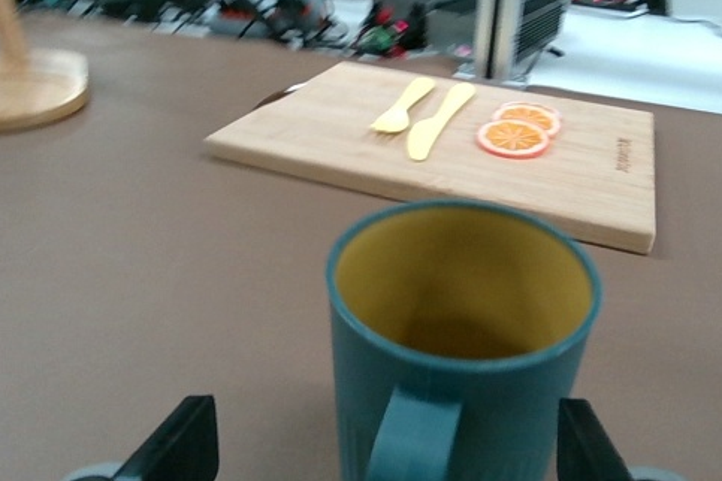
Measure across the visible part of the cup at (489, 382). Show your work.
Real size ≈ 7.0 cm
Opposite edges: (335, 382), (573, 382)
Size in pixels = 573 − 335 = 238 px
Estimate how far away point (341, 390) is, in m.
0.176
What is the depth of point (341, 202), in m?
0.398
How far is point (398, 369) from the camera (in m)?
0.148
